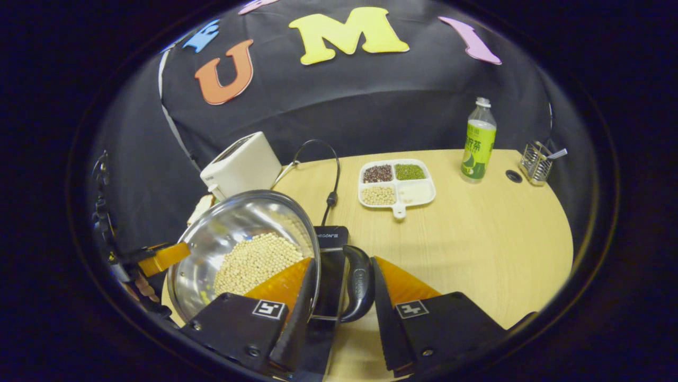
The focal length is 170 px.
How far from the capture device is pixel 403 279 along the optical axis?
9.6cm

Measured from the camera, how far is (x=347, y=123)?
0.538 metres

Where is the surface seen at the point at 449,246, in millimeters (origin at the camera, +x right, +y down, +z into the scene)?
(172, 92, 220)

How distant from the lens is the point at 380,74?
396mm

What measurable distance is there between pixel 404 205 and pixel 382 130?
366mm

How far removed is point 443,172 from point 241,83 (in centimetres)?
73.9

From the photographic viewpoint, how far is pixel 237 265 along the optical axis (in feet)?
0.637

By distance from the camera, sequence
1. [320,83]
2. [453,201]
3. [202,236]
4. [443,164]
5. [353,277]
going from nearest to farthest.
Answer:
[353,277] < [202,236] < [453,201] < [443,164] < [320,83]

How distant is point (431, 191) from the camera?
0.305m

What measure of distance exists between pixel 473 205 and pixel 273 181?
51.4cm

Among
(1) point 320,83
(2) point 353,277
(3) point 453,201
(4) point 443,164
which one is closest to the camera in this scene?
(2) point 353,277

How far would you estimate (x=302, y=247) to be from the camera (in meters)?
0.194

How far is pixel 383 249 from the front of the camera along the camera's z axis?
25.5 centimetres

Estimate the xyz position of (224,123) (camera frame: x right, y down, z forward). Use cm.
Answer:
(-48.0, -33.6, 52.8)

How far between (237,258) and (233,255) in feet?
0.044

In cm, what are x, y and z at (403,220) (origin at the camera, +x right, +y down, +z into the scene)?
(11.3, 5.0, 28.8)

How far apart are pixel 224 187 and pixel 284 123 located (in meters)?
0.364

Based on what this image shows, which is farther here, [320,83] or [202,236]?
[320,83]

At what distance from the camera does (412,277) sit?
9.7cm

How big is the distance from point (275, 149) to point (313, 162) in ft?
0.708

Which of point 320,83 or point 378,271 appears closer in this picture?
point 378,271

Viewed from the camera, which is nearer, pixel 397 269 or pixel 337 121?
pixel 397 269

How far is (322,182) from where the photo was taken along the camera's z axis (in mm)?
438
